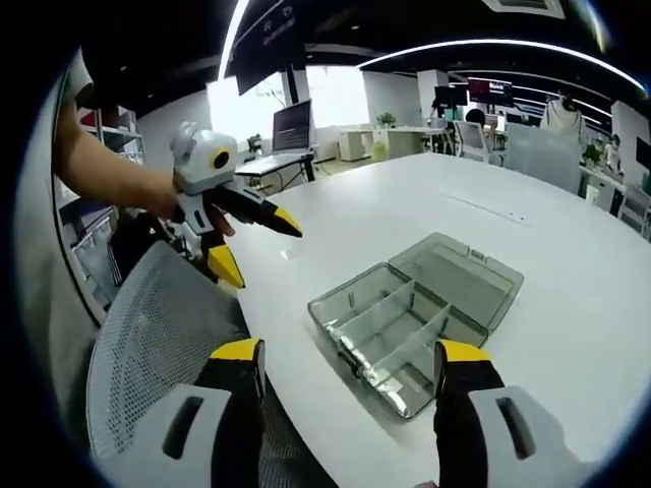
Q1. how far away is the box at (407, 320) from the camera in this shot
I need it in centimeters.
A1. It's about 24.4 cm away.

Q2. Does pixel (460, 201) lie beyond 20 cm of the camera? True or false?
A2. True.

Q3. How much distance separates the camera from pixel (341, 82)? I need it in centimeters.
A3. The depth is 404.8 cm.

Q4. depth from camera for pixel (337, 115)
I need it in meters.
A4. Pixel (337, 115) sits about 4.403 m away.

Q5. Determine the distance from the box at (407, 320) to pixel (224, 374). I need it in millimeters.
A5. Roughly 222 mm.

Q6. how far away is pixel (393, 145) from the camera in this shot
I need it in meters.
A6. It's roughly 3.569 m from the lens.

